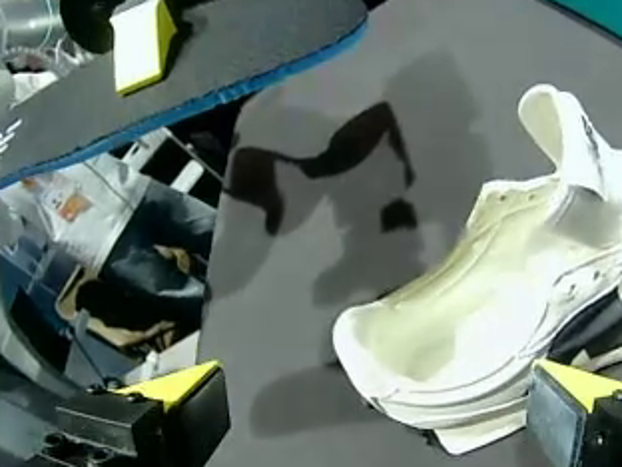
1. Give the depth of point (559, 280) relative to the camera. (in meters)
0.148 meters
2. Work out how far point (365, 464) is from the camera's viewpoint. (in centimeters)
28.0 centimeters
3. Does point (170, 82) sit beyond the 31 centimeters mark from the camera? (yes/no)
no
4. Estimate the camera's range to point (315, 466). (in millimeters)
307 millimeters
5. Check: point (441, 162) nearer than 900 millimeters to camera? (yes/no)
yes
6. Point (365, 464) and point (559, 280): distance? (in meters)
0.211 meters
